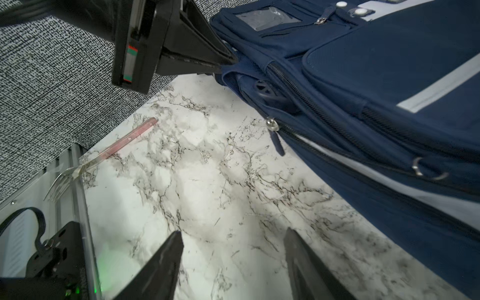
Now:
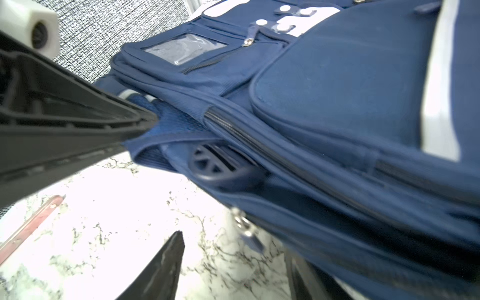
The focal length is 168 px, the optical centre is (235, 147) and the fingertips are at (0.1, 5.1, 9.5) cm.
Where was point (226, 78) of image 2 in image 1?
[290, 46]
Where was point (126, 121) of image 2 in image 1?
[225, 53]
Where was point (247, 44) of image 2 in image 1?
[319, 22]
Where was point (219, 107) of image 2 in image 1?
[278, 62]
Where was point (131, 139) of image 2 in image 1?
[225, 65]
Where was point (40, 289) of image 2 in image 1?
[141, 168]
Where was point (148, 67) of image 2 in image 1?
[236, 28]
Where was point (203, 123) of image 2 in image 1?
[265, 71]
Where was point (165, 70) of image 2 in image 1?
[248, 32]
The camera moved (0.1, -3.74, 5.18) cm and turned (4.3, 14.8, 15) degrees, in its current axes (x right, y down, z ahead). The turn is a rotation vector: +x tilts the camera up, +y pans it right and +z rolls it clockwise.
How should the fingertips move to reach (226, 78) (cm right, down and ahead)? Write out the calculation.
In image 1: (290, 46)
Lens distortion: small, but non-square pixels can throw off triangulation
Depth ≈ 13.1 cm
Right of the camera ≈ -0.7 cm
Down from the camera ≈ -5.0 cm
From the fingertips = (right, down, depth) - fingertips = (-0.7, -5.0, 13.1) - (0.1, 5.1, 9.5) = (-0.8, -10.1, 3.6) cm
Between the fingers? no
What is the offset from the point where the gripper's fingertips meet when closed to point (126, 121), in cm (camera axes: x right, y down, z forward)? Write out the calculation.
In image 1: (225, 53)
Lens distortion: small, but non-square pixels can throw off triangulation
Depth ≈ 9.6 cm
Right of the camera = (x - centre x) * depth / focal length = (126 - 235) * 9.6 / 168 = -6.2 cm
Down from the camera = (y - centre y) * depth / focal length = (121 - 147) * 9.6 / 168 = -1.5 cm
From the fingertips = (right, down, depth) - fingertips = (-6.2, -1.5, 9.6) - (0.1, 5.1, 9.5) = (-6.3, -6.6, 0.1) cm
Between the fingers? no
